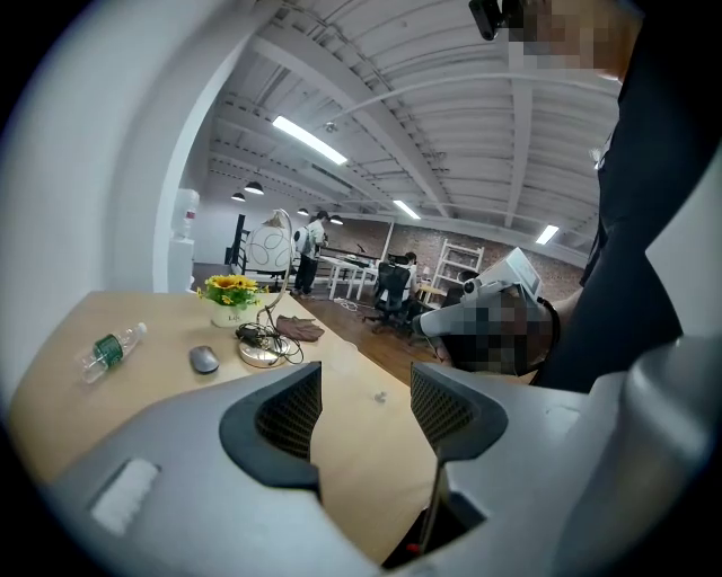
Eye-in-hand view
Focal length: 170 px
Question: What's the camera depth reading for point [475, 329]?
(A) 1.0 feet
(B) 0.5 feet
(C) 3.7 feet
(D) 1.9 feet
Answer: B

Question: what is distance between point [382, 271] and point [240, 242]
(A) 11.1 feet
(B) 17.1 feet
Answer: A

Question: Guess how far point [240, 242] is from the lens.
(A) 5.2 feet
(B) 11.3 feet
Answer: B

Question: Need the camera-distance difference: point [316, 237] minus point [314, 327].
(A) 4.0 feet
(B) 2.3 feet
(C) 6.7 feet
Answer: C

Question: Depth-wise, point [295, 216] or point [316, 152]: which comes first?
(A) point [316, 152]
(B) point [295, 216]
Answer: A

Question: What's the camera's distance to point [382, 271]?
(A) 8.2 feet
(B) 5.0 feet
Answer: A

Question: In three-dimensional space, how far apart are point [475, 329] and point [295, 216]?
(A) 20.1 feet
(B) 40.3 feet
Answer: A

